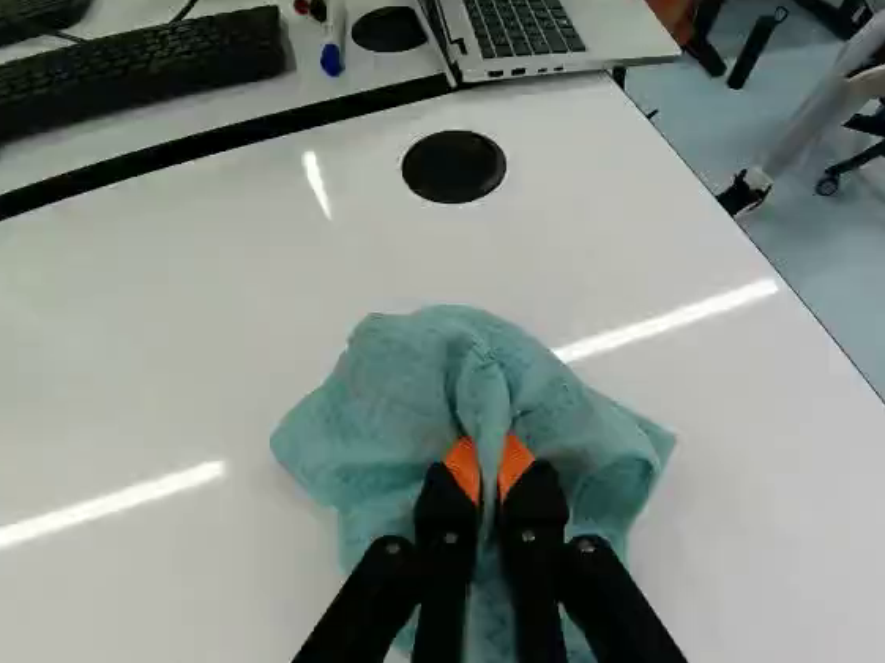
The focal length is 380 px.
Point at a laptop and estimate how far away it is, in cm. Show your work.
Location: (491, 37)
Opposite edges: (429, 39), (671, 39)
Apparent size = 671 − 429 = 242 px
Physical size ≈ 24.2 cm
Distance = focal length × physical size ÷ apparent size = 380 × 24.2 ÷ 242 = 38.0 cm
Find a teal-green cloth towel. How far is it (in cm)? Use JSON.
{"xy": [425, 379], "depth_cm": 17.4}
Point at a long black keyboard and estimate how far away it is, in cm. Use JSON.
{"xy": [112, 73], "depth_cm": 32.7}
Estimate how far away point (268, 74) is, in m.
0.366
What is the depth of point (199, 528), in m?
0.208
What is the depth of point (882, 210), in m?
1.347
